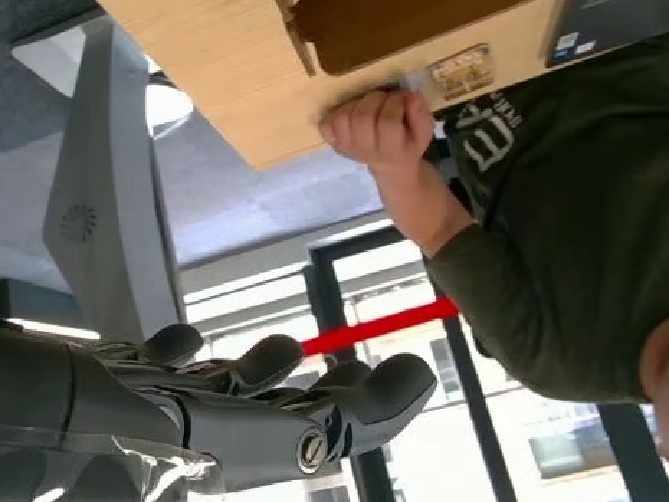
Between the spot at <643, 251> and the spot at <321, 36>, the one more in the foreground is the spot at <321, 36>.
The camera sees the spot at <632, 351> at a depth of 77.6cm.
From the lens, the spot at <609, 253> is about 78.5cm away.
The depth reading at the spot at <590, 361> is 79.2cm.
